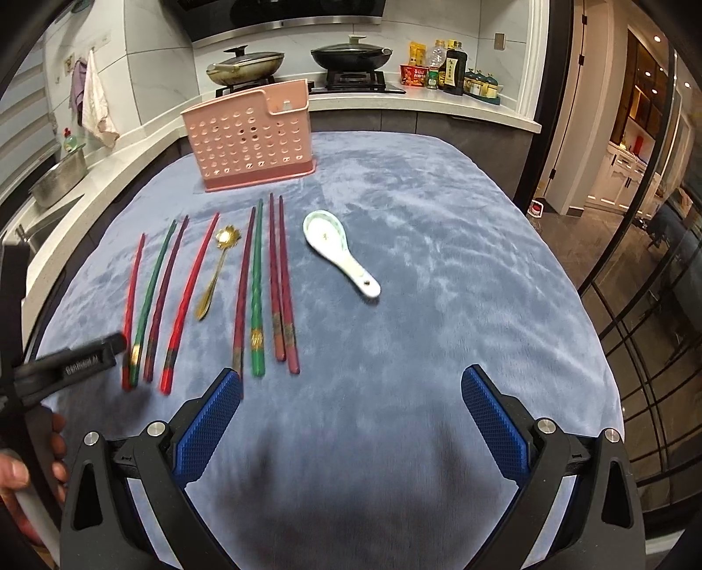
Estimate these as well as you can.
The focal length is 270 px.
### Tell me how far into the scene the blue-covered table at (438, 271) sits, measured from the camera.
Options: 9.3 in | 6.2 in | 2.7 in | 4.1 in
9.3 in

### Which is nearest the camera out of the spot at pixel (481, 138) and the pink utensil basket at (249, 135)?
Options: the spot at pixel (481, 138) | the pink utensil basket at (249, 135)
the pink utensil basket at (249, 135)

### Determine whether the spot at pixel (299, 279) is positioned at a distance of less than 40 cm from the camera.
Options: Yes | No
Yes

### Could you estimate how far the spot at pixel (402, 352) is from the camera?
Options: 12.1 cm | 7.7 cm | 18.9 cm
18.9 cm

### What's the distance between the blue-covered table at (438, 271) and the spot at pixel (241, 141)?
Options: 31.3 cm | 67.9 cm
31.3 cm

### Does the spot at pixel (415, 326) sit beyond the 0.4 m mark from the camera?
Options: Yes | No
No

